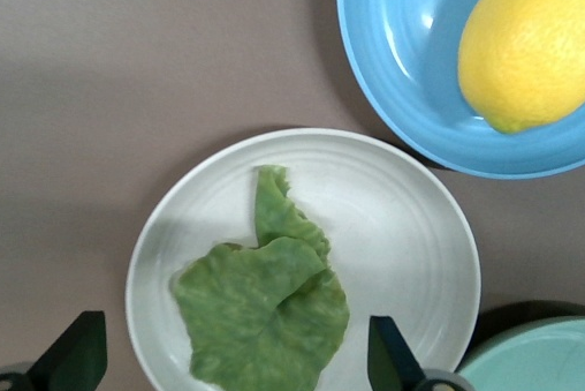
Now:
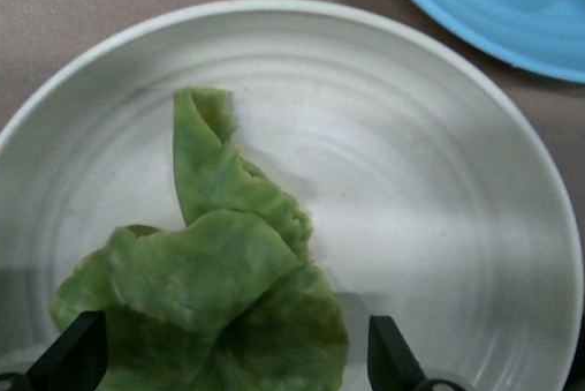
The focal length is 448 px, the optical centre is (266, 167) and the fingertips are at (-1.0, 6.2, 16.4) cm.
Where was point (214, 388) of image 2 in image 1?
[270, 339]
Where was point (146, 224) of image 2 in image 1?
[234, 242]
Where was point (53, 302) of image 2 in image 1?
[176, 287]
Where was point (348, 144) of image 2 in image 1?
[354, 199]
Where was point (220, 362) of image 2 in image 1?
[275, 324]
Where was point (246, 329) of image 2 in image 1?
[290, 305]
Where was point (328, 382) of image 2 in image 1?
[335, 341]
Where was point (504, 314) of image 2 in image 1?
[440, 300]
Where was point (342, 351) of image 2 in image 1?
[345, 320]
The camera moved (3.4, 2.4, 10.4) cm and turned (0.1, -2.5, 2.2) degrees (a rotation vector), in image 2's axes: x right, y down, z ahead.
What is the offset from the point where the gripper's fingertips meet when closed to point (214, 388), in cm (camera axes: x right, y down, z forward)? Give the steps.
Match in image 1: (270, 339)
Lens distortion: small
Without the rotation = (270, 339) rotated by (-0.1, 2.5, -2.2) degrees = (296, 340)
Disparity in x = 296 - 214 = 82 px
Pixels from centre = 296 - 266 = 30 px
Depth = (focal length * move right - pixels from centre * move ahead) / disparity = (448 * 3.4 - 30 * 10.4) / 82 = (1523.2 - 312) / 82 = 1211.2 / 82 = 14.8 cm
Right of the camera = (x - centre x) * depth / focal length = (214 - 266) * 14.8 / 448 = -1.7 cm
Down from the camera = (y - centre y) * depth / focal length = (388 - 167) * 14.8 / 448 = 7.3 cm
Offset = (right, down, depth) - fingertips = (-1.7, 7.3, 14.8) - (-1.0, 6.2, 16.4) = (-0.7, 1.1, -1.6) cm
Between the fingers? yes
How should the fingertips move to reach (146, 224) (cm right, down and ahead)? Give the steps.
Match in image 1: (234, 242)
Lens distortion: small
Without the rotation = (234, 242) rotated by (-0.1, 2.5, -2.2) degrees = (256, 243)
Disparity in x = 256 - 146 = 110 px
Pixels from centre = 256 - 266 = -10 px
Depth = (focal length * move right - pixels from centre * move ahead) / disparity = (448 * 3.4 - (-10) * 10.4) / 110 = (1523.2 - (-104)) / 110 = 1627.2 / 110 = 14.8 cm
Right of the camera = (x - centre x) * depth / focal length = (146 - 266) * 14.8 / 448 = -4.0 cm
Down from the camera = (y - centre y) * depth / focal length = (224 - 167) * 14.8 / 448 = 1.9 cm
Offset = (right, down, depth) - fingertips = (-4.0, 1.9, 14.8) - (-1.0, 6.2, 16.4) = (-3.0, -4.3, -1.6) cm
Between the fingers? no
